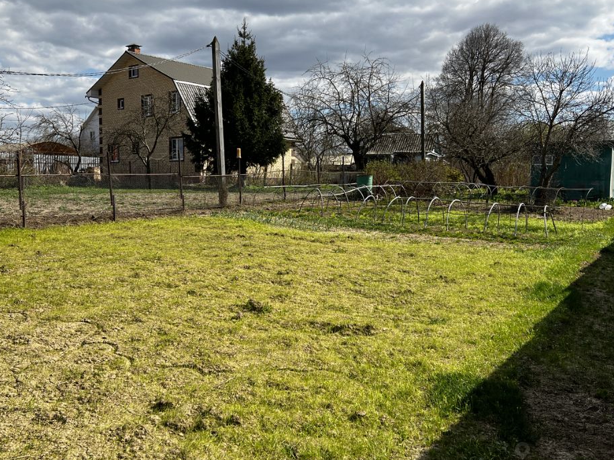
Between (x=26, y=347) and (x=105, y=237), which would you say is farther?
(x=105, y=237)

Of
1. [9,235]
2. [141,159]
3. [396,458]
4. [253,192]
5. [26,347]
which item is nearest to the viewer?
[396,458]

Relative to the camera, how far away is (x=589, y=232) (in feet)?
39.7

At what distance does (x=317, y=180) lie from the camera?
23.2 meters

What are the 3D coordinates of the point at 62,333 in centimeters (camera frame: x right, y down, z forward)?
(-224, 95, 437)

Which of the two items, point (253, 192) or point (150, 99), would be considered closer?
point (253, 192)

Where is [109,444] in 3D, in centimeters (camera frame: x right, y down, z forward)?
(-113, 122, 271)

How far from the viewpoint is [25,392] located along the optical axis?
3.26 meters

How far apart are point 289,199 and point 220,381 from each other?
53.8 feet

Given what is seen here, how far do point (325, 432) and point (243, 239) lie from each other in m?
7.42

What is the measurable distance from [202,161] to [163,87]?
768 cm

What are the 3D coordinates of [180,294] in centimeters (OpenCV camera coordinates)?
(-153, 77, 581)

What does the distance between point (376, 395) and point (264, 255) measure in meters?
5.24

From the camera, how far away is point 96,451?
264cm

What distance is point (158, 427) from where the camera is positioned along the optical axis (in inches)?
114

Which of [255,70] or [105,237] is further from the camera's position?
[255,70]

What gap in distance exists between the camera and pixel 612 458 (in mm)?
2732

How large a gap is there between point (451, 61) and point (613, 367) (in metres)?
39.0

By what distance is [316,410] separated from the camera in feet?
10.4

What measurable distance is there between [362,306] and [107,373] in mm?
2934

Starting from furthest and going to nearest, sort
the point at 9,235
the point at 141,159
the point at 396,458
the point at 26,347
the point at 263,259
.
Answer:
the point at 141,159, the point at 9,235, the point at 263,259, the point at 26,347, the point at 396,458

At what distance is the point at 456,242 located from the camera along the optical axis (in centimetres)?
1062

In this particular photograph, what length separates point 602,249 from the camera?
9.65 metres
